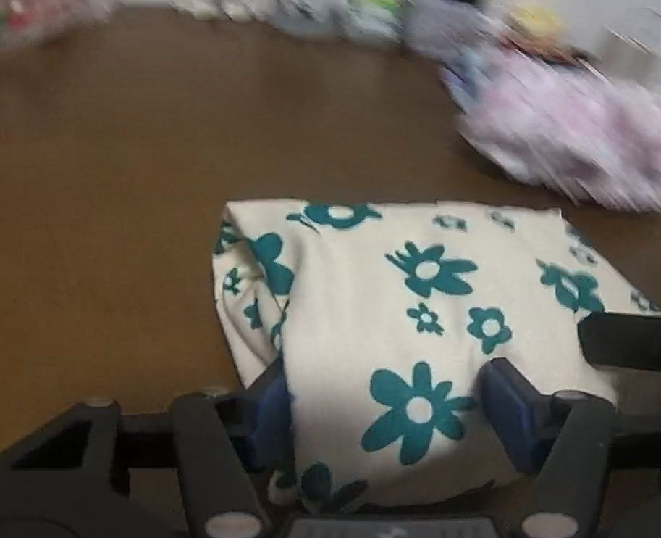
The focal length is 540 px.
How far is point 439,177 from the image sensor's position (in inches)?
13.69

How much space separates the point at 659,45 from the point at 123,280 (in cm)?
75.9

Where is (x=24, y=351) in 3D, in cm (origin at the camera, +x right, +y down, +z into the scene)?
(-12.5, 3.4, 19.0)

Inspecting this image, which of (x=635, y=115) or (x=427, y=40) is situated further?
(x=427, y=40)

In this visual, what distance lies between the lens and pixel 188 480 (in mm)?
74

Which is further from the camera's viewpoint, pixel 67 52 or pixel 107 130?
pixel 67 52

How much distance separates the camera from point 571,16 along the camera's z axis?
0.595 meters

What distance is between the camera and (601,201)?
0.339m

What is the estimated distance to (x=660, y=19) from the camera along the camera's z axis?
592mm

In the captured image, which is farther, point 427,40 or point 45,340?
point 427,40

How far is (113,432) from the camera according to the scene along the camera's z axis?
8.6 cm

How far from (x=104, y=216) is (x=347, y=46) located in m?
0.360

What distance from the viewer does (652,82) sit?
555mm

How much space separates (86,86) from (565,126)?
0.347 metres

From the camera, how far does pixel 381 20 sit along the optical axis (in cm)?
53.4

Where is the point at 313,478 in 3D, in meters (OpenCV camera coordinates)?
(-0.005, 0.054, 0.131)

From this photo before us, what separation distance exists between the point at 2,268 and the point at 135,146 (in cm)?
12.4
